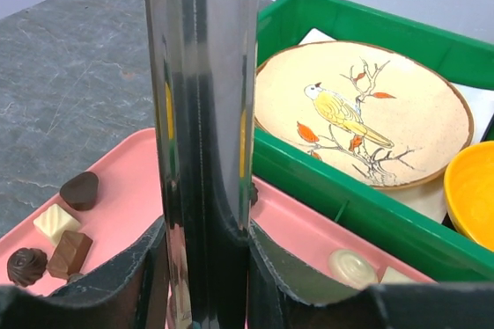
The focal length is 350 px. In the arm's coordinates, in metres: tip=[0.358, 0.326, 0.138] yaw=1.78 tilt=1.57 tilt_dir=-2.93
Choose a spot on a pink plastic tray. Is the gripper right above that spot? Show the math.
Pink plastic tray: at (129, 203)
Going straight down, the gripper lands at: (206, 225)
Gap right in the picture: about -0.068 m
Gap up in the picture: about 0.096 m
Picture right, in the arm's axes = (cos(yaw), sin(yaw)) = (cos(1.78), sin(1.78)) = (-0.208, 0.978)
Picture up, in the arm's axes = (-sin(yaw), cos(yaw)) = (-0.978, -0.208)
Move = gap right * picture right + gap up * picture up = -0.068 * (-0.208, 0.978) + 0.096 * (-0.978, -0.208) = (-0.080, -0.086) m
New position = tip + move = (0.358, 0.326) + (-0.080, -0.086) = (0.278, 0.240) m
Length of the move = sqrt((-0.080)^2 + (-0.086)^2) = 0.117 m
Lined up (within 0.02 m)? 0.117 >= 0.02, so no
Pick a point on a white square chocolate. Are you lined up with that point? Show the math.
White square chocolate: at (55, 220)
Going straight down, the gripper lands at: (206, 225)
Gap right in the picture: about -0.123 m
Gap up in the picture: about 0.071 m
Picture right, in the arm's axes = (cos(yaw), sin(yaw)) = (cos(1.78), sin(1.78)) = (-0.208, 0.978)
Picture up, in the arm's axes = (-sin(yaw), cos(yaw)) = (-0.978, -0.208)
Move = gap right * picture right + gap up * picture up = -0.123 * (-0.208, 0.978) + 0.071 * (-0.978, -0.208) = (-0.044, -0.135) m
New position = tip + move = (0.358, 0.326) + (-0.044, -0.135) = (0.314, 0.191) m
Length of the move = sqrt((-0.044)^2 + (-0.135)^2) = 0.142 m
Lined up (within 0.02 m)? 0.142 >= 0.02, so no
